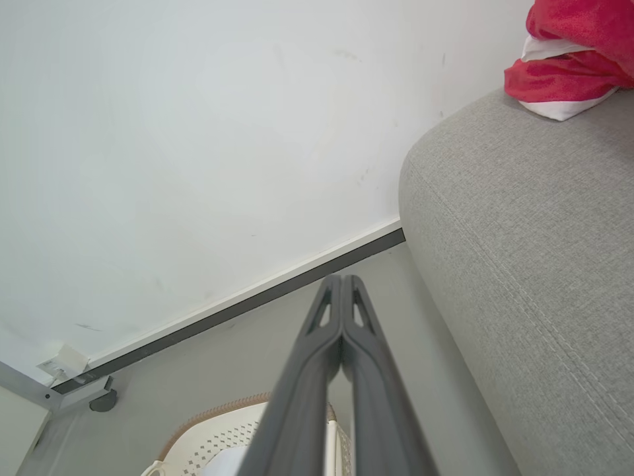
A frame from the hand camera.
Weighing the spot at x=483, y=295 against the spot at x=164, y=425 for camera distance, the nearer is the spot at x=483, y=295.
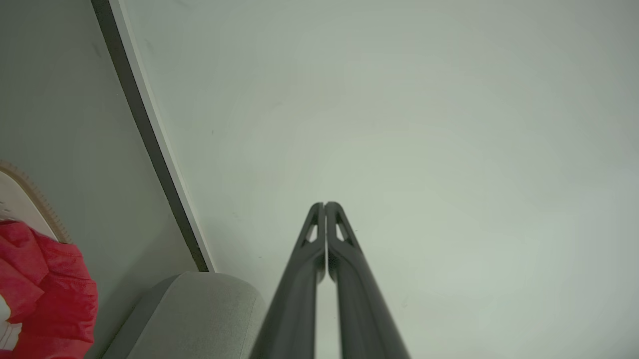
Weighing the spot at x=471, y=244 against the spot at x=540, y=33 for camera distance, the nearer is the spot at x=540, y=33.
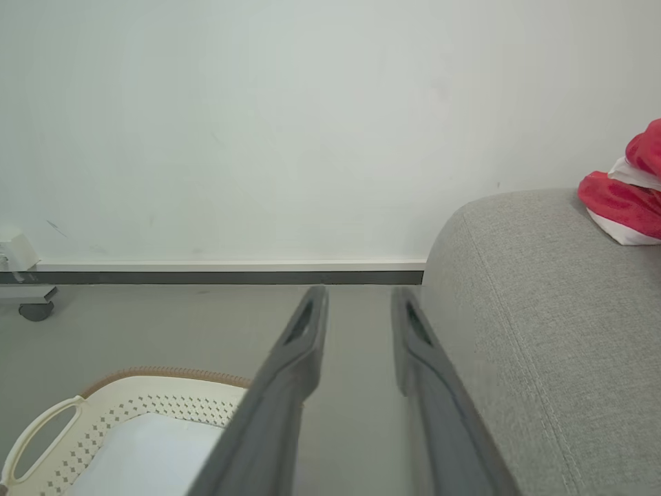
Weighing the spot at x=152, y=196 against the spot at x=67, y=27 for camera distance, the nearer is the spot at x=67, y=27.
